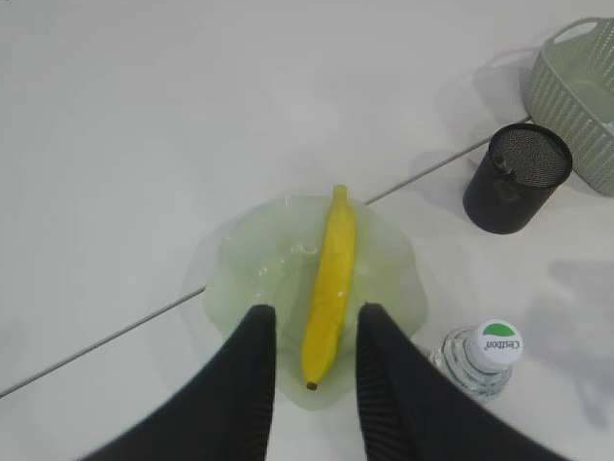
Q1. What distance is the pale green plate located at (385, 248) from the camera at? Roughly is fine.
A1. About 20 in from the camera.

Q2. Find the depth of the banana located at (326, 284). Roughly is fine.
A2. The banana located at (326, 284) sits about 20 in away.

Q3. Camera distance of pixel (72, 263)? Roughly is fine.
A3. The depth is 22 in.

